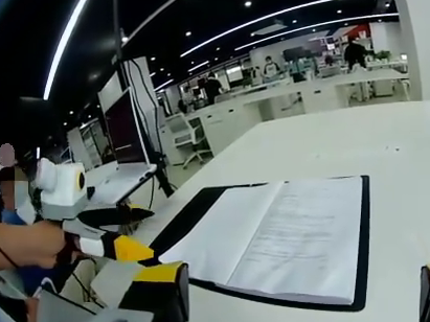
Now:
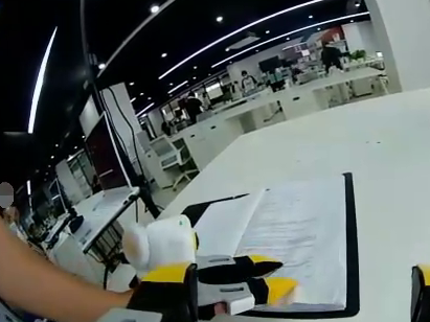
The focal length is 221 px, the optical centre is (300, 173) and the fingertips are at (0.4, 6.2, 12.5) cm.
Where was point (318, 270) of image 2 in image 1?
[330, 264]
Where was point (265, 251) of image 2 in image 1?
[280, 241]
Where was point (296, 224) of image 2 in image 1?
[312, 219]
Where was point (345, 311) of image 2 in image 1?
[352, 305]
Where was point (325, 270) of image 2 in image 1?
[337, 265]
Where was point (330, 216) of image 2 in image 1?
[345, 215]
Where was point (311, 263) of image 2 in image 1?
[324, 258]
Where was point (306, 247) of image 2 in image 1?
[320, 241]
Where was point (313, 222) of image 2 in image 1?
[329, 219]
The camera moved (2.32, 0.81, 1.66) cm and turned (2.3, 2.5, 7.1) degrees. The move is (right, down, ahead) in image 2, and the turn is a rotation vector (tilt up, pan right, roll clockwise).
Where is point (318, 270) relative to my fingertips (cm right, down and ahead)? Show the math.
Match in image 1: (330, 264)
Lens distortion: too large to triangulate
Estimated depth: about 26.3 cm
Right of the camera: about 2.3 cm
Down from the camera: about 12.4 cm
From the fingertips = (right, down, depth) - fingertips = (2.3, 12.4, 26.3) - (0.4, 6.2, 12.5) = (1.9, 6.2, 13.8) cm
Would closing now pinch that exact spot? no
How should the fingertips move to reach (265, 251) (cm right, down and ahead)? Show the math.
Match in image 1: (280, 241)
Lens distortion: too large to triangulate
Estimated depth: about 33.1 cm
Right of the camera: about -5.6 cm
Down from the camera: about 12.4 cm
From the fingertips = (right, down, depth) - fingertips = (-5.6, 12.4, 33.1) - (0.4, 6.2, 12.5) = (-6.0, 6.2, 20.6) cm
Would closing now pinch that exact spot? no
